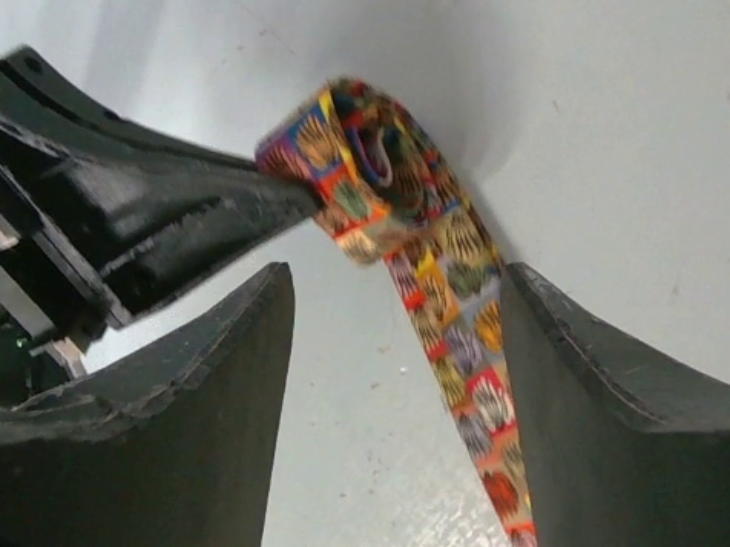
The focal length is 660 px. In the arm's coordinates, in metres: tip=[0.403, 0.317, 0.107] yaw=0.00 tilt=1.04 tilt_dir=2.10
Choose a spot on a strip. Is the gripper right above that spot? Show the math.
Strip: pixel (351, 147)
Spot straight below the gripper: (587, 237)
Offset right in the image ≈ -0.066 m
Offset up in the image ≈ 0.031 m
Image right, in the arm's axes = (cos(yaw), sin(yaw)) = (cos(0.00), sin(0.00)) = (1.000, 0.000)
Image up, in the arm's axes = (-sin(yaw), cos(yaw)) = (0.000, 1.000)
Move = offset right · image right + offset up · image up = -0.066 · (1.000, 0.000) + 0.031 · (0.000, 1.000) = (-0.066, 0.031) m
Goal = tip + move = (0.403, 0.317) + (-0.066, 0.031) = (0.337, 0.348) m
Length of the move = √((-0.066)² + 0.031²) = 0.073 m
Lined up (within 0.02 m)? 0.073 ≥ 0.02, so no
